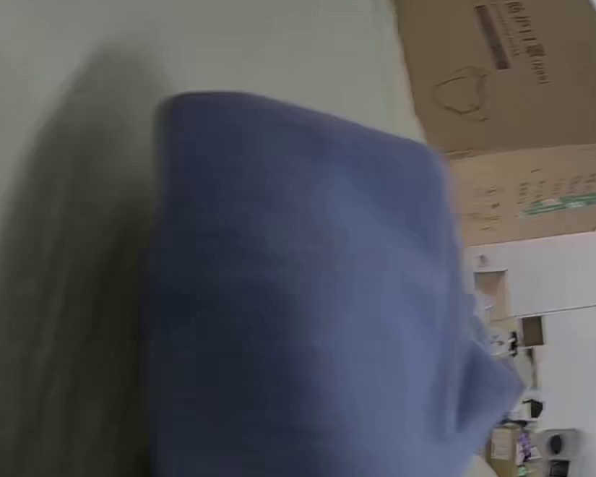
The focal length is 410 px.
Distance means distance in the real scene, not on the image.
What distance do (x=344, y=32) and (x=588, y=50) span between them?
769 mm

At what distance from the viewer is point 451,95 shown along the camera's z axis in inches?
30.74

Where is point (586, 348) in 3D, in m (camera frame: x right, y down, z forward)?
(2.663, 0.935, 3.080)

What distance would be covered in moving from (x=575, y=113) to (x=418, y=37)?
0.391 metres

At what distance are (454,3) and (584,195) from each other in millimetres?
549

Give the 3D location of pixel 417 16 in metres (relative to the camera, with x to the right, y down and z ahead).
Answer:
(0.278, -0.544, 0.886)

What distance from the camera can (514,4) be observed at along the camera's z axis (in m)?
0.791

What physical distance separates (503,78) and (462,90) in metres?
0.093

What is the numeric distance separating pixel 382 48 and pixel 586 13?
27.59 inches

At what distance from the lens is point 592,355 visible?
9.964ft

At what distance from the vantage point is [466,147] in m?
0.732

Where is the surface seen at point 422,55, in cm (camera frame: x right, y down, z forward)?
(27.0, -41.6, 84.2)

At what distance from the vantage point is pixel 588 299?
303.6 centimetres

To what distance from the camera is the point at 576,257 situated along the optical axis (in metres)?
3.179

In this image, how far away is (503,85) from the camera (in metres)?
0.740

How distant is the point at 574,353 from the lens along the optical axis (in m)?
3.123

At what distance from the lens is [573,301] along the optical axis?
3.100 metres
